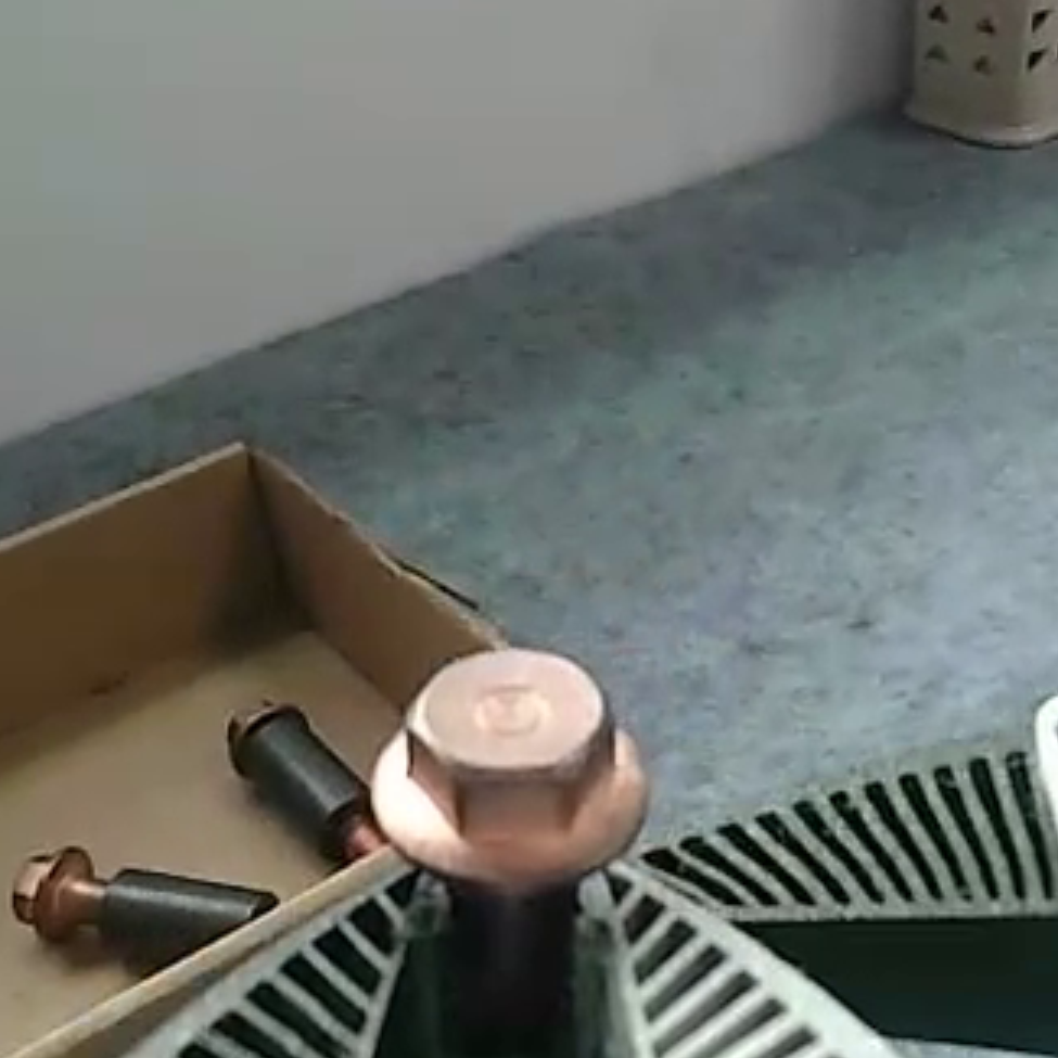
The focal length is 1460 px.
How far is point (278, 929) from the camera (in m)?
0.25
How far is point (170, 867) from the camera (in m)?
0.33
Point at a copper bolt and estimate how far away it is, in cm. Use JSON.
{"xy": [509, 782], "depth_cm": 10.4}
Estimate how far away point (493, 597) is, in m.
0.41
